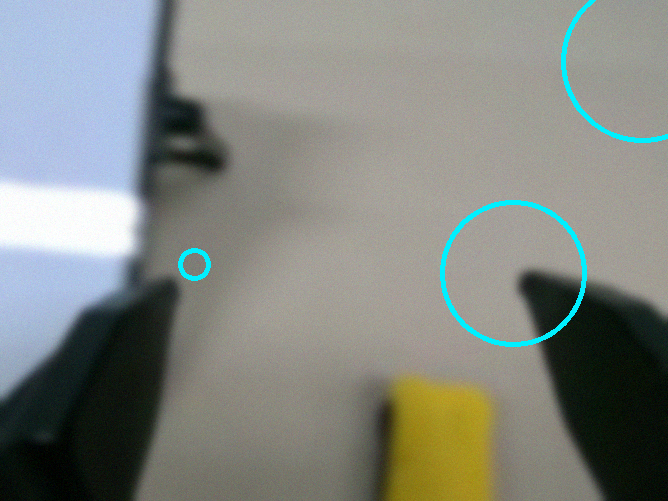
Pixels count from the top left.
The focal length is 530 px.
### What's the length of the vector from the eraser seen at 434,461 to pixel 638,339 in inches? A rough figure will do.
5 inches.

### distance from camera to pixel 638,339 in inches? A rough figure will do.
3 inches.

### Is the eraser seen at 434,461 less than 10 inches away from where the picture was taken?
Yep.

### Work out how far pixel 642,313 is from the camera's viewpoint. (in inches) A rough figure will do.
3 inches.

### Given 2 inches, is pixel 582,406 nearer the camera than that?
Nope.

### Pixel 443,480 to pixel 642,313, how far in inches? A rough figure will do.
5 inches.

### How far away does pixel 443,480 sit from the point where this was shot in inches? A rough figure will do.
7 inches.

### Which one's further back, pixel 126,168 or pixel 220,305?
Pixel 220,305.

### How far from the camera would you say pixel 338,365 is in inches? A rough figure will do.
9 inches.

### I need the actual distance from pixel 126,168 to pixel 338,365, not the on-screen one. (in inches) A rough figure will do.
5 inches.

